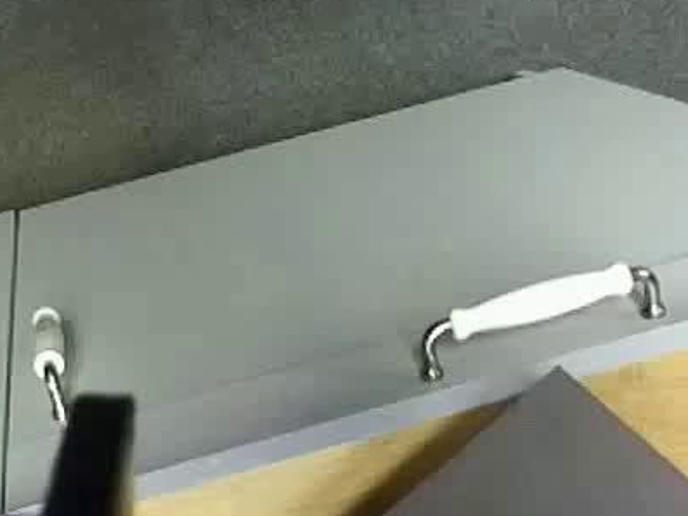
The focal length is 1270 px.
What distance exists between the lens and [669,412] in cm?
65.2

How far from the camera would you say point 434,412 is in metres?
0.613

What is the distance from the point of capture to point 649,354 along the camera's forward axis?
64.9 cm

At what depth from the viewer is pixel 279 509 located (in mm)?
608
